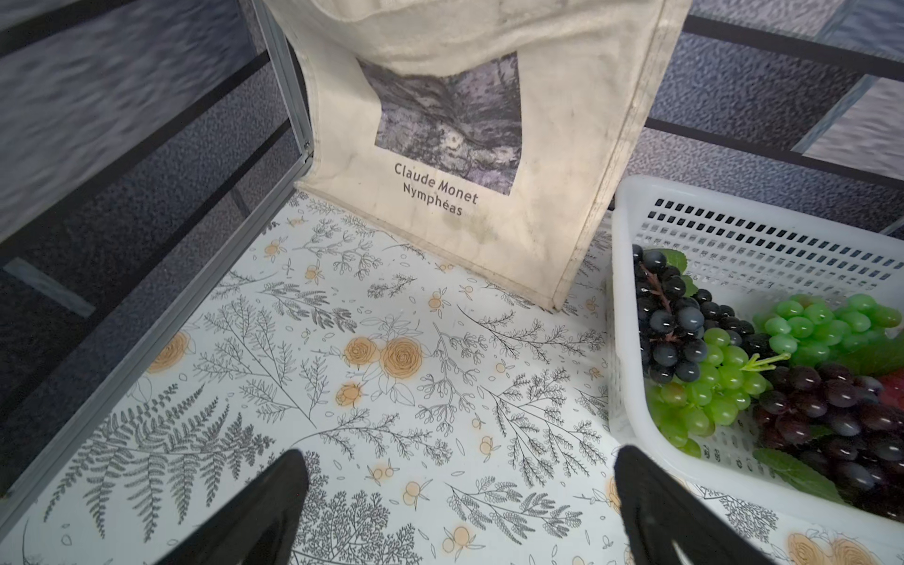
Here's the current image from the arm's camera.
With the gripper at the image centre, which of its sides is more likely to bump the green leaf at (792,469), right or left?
right
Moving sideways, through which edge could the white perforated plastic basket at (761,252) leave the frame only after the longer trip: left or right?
left
